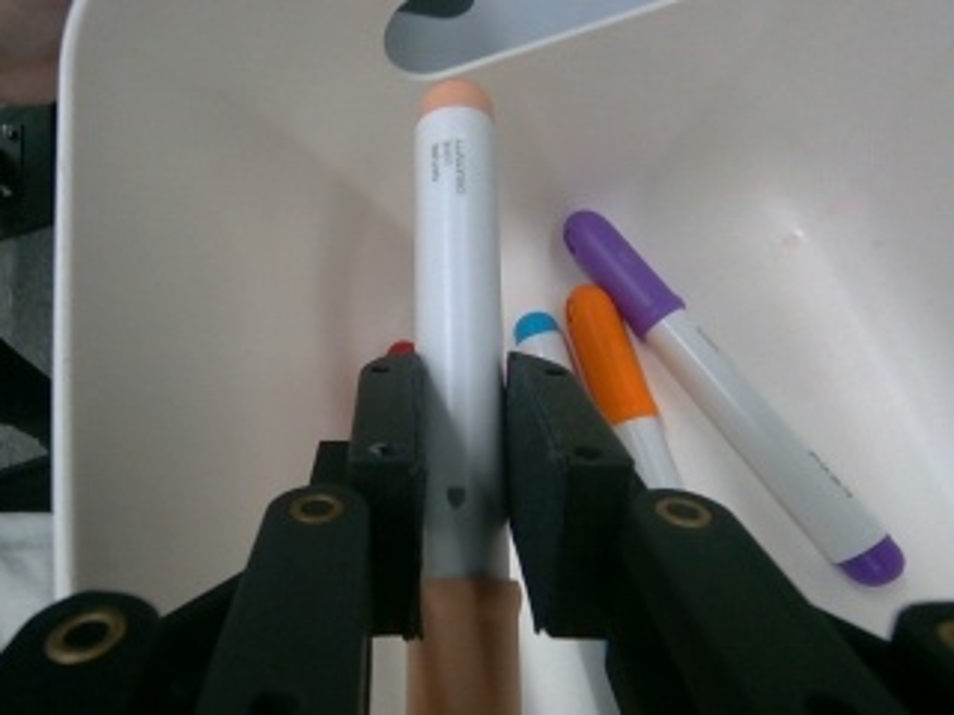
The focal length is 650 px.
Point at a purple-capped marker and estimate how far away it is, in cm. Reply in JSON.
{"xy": [845, 531], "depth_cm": 17.3}
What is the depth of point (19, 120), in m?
1.250
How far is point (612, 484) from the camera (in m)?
0.071
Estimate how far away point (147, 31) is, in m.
0.113
